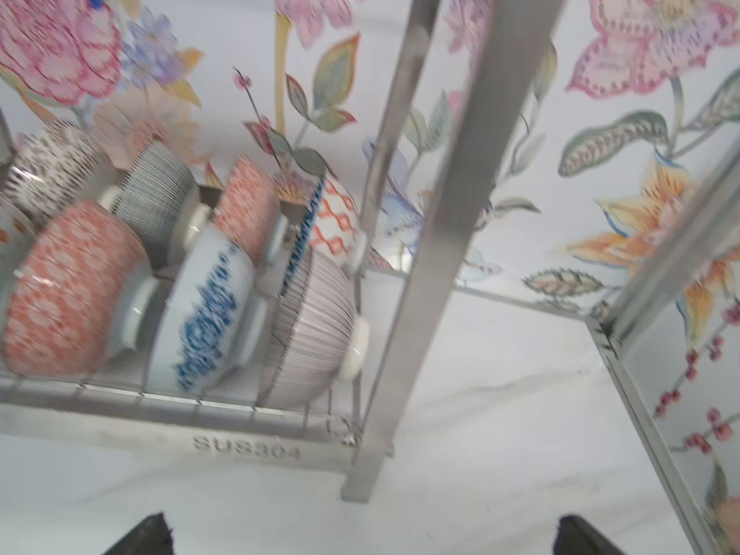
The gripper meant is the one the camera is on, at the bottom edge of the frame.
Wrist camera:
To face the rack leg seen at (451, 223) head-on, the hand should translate 0.039 metres to the right and 0.046 metres up.
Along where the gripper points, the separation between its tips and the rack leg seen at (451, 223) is 0.096 metres.
